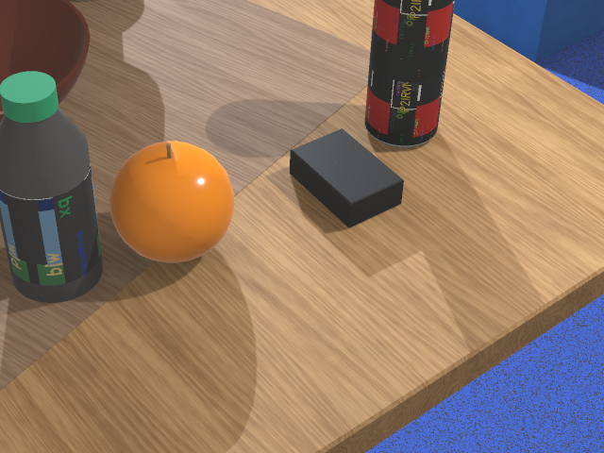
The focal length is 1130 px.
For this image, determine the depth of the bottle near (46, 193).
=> 627 mm
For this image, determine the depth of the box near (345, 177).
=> 745 mm
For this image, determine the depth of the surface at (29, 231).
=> 645 mm
